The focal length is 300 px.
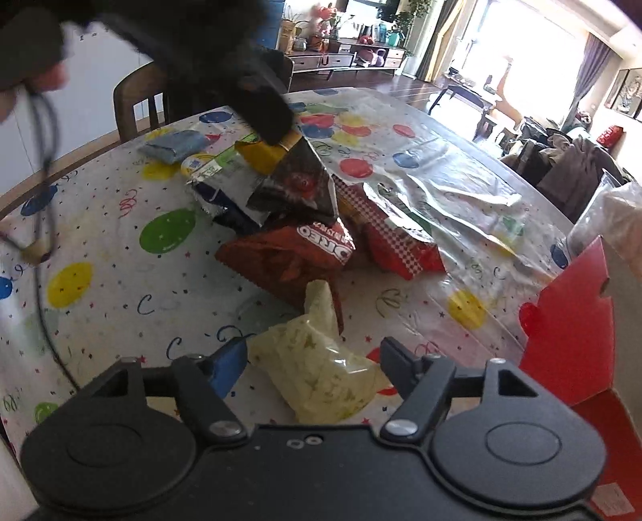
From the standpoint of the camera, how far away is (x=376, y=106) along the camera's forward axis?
1.641 ft

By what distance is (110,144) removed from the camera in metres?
1.501

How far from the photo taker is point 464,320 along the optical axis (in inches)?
9.30

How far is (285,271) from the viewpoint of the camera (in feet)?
0.581

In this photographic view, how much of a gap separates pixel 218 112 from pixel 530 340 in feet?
1.578

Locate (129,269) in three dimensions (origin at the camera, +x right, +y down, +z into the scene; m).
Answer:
(-0.143, -0.002, 0.200)

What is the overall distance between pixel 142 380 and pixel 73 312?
6.42 inches

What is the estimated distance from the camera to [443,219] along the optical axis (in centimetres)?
31.6

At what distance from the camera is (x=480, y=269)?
28.2cm

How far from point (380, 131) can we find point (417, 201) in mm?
173

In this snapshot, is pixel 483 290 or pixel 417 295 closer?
pixel 417 295

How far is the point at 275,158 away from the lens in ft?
0.666

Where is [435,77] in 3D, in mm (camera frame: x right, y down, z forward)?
(1971, -3191, 3825)

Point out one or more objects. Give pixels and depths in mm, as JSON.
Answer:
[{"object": "pale yellow-green snack bag", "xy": [317, 361], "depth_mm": 145}, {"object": "Oreo pack", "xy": [297, 257], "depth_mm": 176}, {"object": "red chequered packet", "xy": [401, 249], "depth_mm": 202}, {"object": "balloon-print tablecloth", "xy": [100, 249], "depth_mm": 204}]

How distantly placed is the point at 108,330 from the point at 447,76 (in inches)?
145.87

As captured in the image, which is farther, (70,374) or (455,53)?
(455,53)

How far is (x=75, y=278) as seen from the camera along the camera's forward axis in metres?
0.183
